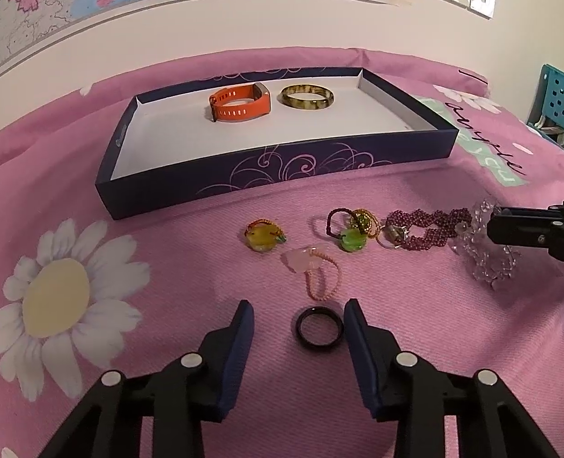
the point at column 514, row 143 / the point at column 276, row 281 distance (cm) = 39
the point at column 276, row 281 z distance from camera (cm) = 14
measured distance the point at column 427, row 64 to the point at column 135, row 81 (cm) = 50
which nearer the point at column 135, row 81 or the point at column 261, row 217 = point at column 261, row 217
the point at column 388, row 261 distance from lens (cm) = 15
